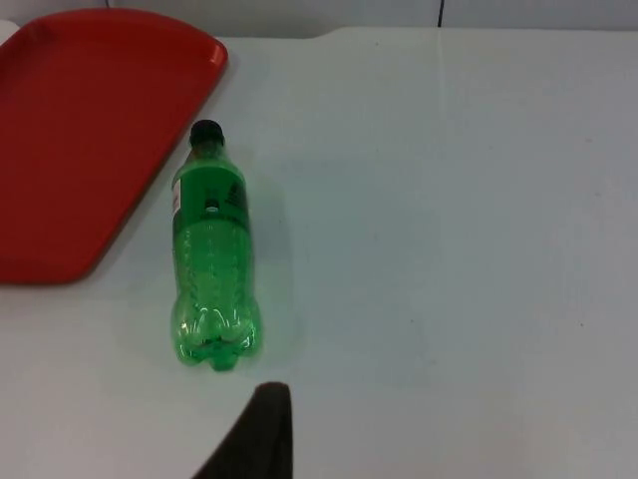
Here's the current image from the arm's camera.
Q: Which has the larger depth value, point x=98, y=257 or point x=520, y=148?
A: point x=520, y=148
Q: How far does point x=609, y=296 lie from the point of view of this shot?
A: around 47.0 centimetres
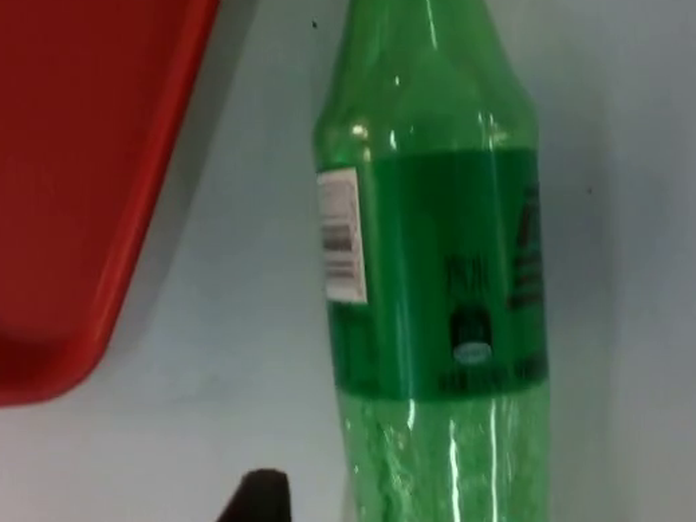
Q: Which has the larger depth value, point x=640, y=53 or point x=370, y=69?
A: point x=640, y=53
Q: How far does point x=133, y=298 lie from the point of view of this shot?
A: around 26.1 centimetres
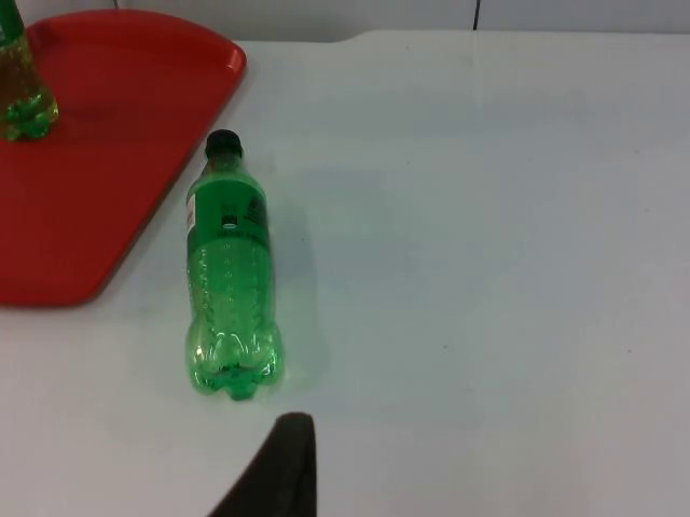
Q: Which has the larger depth value, point x=192, y=306 or point x=150, y=113?
A: point x=150, y=113
Q: How far does point x=516, y=54 lie from the point of view of this shot?
A: around 69.2 centimetres
